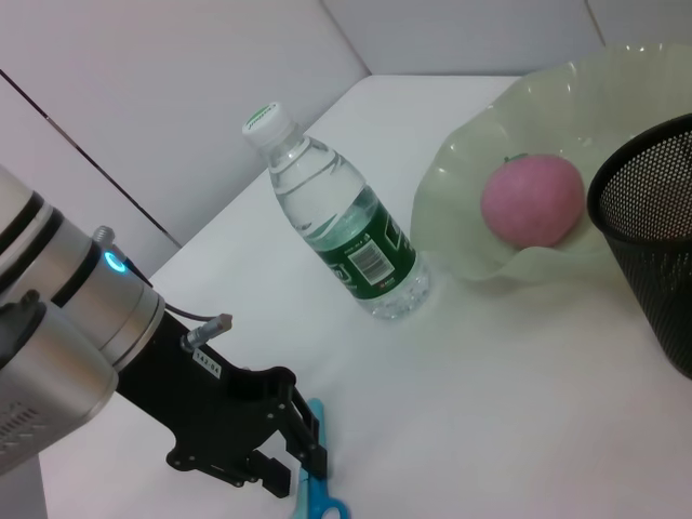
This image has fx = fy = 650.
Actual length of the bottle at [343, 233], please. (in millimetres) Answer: It's about 179mm long.
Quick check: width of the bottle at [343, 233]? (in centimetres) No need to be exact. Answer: Maybe 6cm.
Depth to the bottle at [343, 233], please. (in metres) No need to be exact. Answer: 0.44m or so.
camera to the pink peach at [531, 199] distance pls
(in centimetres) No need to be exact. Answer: Roughly 42cm from the viewpoint.
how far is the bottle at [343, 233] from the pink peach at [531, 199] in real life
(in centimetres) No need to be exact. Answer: About 12cm, straight-line.
